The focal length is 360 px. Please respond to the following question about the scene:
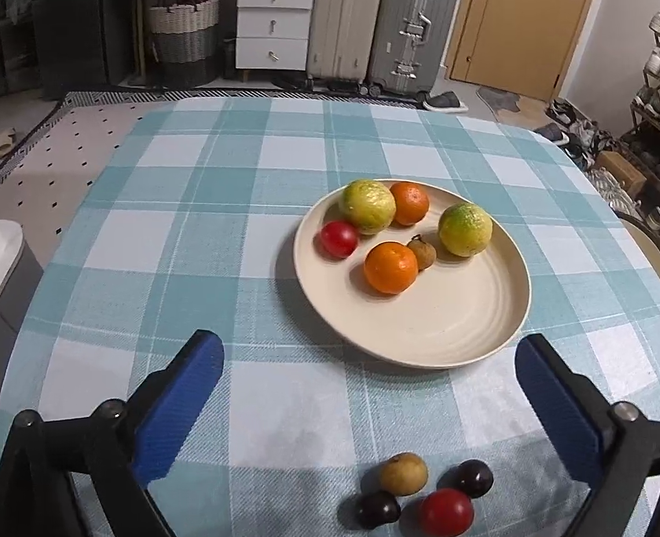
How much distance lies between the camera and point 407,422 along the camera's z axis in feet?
0.71

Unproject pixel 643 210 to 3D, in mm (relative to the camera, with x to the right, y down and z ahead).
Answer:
(1477, -233, 1187)

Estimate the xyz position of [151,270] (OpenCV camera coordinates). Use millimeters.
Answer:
(-151, 5, 275)

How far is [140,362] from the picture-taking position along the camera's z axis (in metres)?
0.22

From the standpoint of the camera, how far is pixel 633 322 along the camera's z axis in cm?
27.5

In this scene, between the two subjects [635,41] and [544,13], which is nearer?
[635,41]

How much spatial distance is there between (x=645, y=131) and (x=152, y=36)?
8.507 feet

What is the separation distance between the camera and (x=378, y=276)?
0.26 meters

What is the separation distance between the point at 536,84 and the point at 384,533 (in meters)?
2.73

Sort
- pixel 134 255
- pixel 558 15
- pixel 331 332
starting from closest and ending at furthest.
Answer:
pixel 331 332 → pixel 134 255 → pixel 558 15

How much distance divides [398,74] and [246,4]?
80.7 cm

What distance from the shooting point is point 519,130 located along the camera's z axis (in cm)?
53.6

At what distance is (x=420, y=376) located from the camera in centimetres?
23.9

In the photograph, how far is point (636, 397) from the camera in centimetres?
21.8

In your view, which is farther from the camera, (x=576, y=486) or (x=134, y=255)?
(x=134, y=255)

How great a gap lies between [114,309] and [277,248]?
0.15 m

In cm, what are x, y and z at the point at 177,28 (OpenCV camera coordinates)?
(-75.0, -107.4, 126.5)

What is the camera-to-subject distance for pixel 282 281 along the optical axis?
28.4 cm

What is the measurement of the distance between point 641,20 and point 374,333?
2.50 metres

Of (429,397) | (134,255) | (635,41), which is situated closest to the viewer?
(429,397)

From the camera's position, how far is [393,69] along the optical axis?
1.49 meters

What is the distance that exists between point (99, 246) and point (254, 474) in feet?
0.78

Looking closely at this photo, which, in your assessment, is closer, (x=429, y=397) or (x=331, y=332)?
(x=429, y=397)
